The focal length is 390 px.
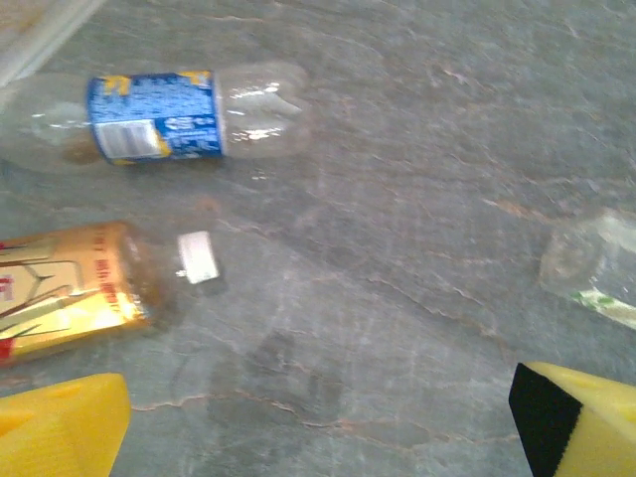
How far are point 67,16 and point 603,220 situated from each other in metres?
0.443

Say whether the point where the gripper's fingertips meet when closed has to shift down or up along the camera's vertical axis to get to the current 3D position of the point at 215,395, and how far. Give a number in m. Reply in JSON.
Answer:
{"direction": "down", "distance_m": 0.065}

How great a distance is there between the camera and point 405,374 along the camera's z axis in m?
0.267

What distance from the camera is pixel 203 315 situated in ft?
0.865

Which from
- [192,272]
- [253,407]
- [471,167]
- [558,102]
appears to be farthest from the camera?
[558,102]

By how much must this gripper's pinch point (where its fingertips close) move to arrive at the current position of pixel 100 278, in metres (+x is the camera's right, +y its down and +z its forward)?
(-0.111, -0.014, 0.108)

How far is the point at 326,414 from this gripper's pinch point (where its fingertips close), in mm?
179

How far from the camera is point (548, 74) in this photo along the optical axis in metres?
0.356

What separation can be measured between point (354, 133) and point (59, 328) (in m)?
0.241

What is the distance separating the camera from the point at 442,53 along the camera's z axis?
350mm

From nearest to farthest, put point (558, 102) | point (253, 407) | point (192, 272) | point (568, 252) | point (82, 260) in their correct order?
point (82, 260), point (192, 272), point (253, 407), point (568, 252), point (558, 102)

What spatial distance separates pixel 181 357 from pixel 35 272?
3.93 inches

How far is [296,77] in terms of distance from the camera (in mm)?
261

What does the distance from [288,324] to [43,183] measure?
7.98 inches

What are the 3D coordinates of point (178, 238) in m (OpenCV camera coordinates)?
(-0.096, 0.000, 0.277)

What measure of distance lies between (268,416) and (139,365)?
9.0cm

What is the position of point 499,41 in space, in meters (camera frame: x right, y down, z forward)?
(0.174, -0.185, 0.361)

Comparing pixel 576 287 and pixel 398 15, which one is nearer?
pixel 576 287

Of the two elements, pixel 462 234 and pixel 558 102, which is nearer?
pixel 462 234

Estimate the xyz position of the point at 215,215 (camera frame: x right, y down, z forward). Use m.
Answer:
(-0.071, -0.018, 0.285)

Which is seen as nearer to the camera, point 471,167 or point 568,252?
point 568,252

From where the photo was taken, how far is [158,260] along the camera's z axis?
0.889 feet

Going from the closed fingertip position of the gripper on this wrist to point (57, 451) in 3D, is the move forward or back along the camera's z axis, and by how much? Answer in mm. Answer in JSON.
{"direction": "back", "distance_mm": 22}

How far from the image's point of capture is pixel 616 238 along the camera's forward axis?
0.251 metres

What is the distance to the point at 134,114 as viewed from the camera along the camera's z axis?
238 mm

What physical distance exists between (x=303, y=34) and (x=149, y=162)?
17.4cm

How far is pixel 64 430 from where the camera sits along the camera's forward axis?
7.4 cm
